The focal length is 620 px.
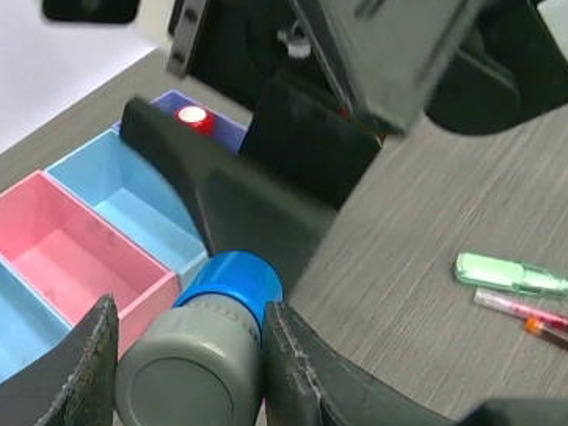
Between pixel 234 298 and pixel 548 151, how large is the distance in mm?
538

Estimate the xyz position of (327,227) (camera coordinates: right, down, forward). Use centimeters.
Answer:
(1.6, 0.6, 24.5)

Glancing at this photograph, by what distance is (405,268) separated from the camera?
1.691 feet

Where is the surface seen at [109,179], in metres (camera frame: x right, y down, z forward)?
(-0.159, -0.031, 0.549)

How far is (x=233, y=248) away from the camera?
219 mm

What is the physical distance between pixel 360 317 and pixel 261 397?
36.1 centimetres

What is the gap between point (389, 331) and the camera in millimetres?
473

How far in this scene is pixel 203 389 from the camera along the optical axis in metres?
0.124

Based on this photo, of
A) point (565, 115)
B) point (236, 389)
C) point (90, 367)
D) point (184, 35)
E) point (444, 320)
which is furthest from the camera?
point (565, 115)

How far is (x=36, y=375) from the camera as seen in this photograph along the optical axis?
92mm

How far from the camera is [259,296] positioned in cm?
15.9

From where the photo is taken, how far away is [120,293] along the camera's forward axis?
0.485 metres

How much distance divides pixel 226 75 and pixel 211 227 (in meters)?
0.073

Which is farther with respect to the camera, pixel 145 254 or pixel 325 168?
pixel 145 254

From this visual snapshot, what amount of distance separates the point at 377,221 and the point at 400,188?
48 millimetres

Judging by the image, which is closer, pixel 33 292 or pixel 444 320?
pixel 33 292

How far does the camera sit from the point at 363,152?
238 millimetres

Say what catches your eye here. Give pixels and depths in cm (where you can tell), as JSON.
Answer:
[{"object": "blue cap", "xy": [239, 279], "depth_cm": 16.2}, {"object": "red-capped bottle", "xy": [196, 118]}]
